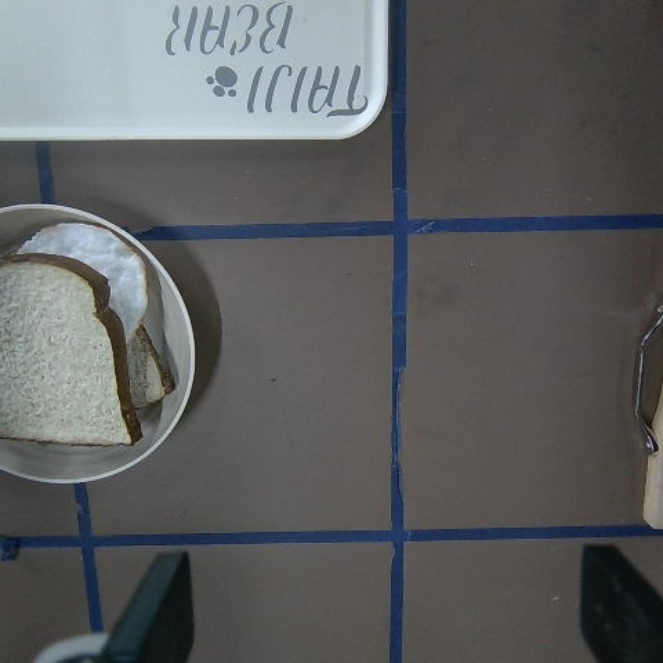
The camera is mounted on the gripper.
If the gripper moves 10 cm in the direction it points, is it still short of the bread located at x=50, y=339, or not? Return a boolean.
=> True
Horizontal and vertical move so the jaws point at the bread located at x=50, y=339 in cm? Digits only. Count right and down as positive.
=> [-20.4, -2.2]
